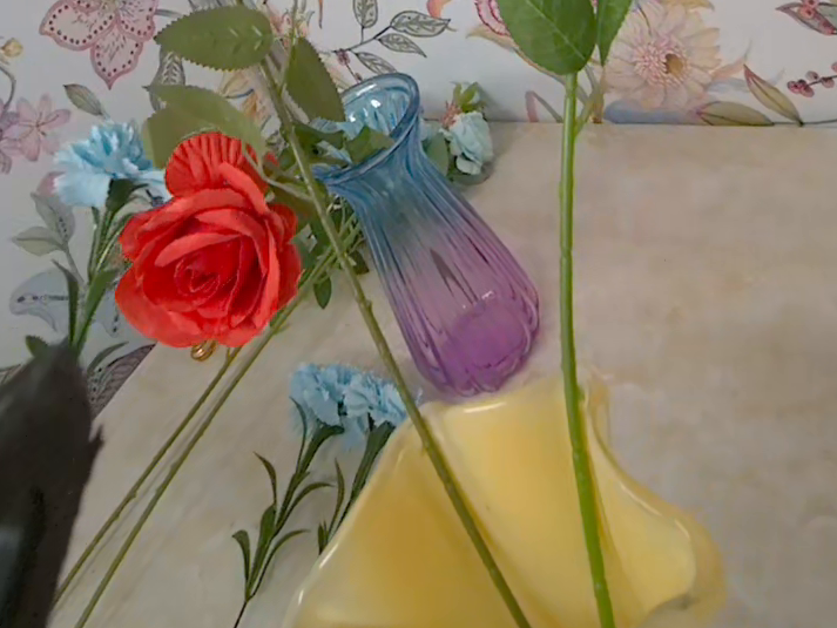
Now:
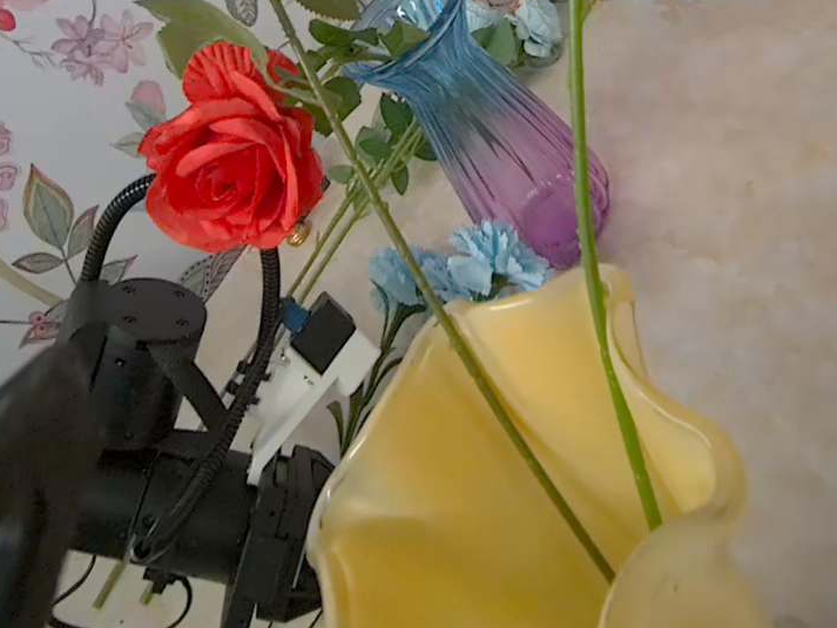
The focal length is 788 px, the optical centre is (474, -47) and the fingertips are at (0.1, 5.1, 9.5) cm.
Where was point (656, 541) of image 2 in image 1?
[644, 626]
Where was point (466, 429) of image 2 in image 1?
[433, 536]
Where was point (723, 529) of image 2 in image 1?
[700, 621]
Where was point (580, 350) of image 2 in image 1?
[551, 454]
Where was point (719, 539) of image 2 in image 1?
out of view
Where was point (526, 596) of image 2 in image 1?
out of view
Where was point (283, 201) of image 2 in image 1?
[259, 297]
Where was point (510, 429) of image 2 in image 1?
[474, 536]
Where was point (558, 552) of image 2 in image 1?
out of view
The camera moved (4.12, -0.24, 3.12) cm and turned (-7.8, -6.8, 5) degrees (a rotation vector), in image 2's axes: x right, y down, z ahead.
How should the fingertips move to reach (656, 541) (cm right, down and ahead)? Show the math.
Match in image 1: (644, 626)
Lens distortion: small
With the camera's turn undone = (644, 626) rotated by (7.8, 6.8, -5) degrees = (774, 459)
Disparity in x = 774 − 656 = 118 px
Pixels from centre = 774 − 474 = 300 px
Depth = (focal length × move right − pixels from centre × move ahead) / disparity = (788 × 4.12 − 300 × 3.12) / 118 = (3246.56 − 936) / 118 = 2310.56 / 118 = 19.6 cm
Right of the camera ≈ 4.6 cm
Down from the camera ≈ 13.7 cm
Offset = (right, down, depth) − fingertips = (4.6, 13.7, 19.6) − (0.1, 5.1, 9.5) = (4.5, 8.6, 10.1) cm
Would the fingertips close on that exact spot? no
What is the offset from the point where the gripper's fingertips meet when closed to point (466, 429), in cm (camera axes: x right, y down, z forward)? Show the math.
Match in image 1: (433, 536)
Lens distortion: small
With the camera's turn undone = (433, 536) rotated by (7.8, 6.8, -5) degrees = (569, 384)
Disparity in x = 569 − 466 = 103 px
Pixels from centre = 569 − 474 = 95 px
Depth = (focal length × move right − pixels from centre × move ahead) / disparity = (788 × 4.12 − 95 × 3.12) / 103 = (3246.56 − 296.4) / 103 = 2950.16 / 103 = 28.6 cm
Right of the camera ≈ -0.3 cm
Down from the camera ≈ 16.1 cm
Offset = (right, down, depth) − fingertips = (-0.3, 16.1, 28.6) − (0.1, 5.1, 9.5) = (-0.4, 11.0, 19.1) cm
Would the fingertips close on that exact spot? no
